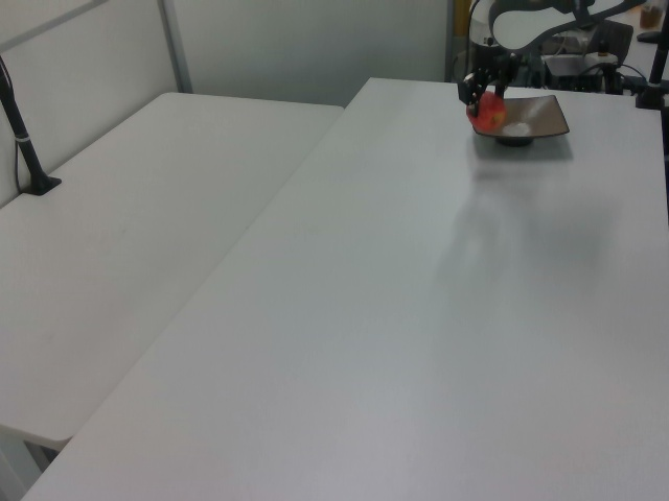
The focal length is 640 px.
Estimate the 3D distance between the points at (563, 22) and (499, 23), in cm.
10.2
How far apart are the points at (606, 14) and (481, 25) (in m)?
0.259
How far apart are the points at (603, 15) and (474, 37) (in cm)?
28.3
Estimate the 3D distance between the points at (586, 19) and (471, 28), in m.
0.263
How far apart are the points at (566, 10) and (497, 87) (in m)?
0.365
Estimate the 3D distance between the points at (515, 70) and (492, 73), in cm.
6.4
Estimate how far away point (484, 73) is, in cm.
125.7
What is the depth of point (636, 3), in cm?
92.2
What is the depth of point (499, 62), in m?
1.218
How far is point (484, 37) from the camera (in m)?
1.173
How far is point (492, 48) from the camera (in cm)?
119.9
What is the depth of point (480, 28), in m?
1.166
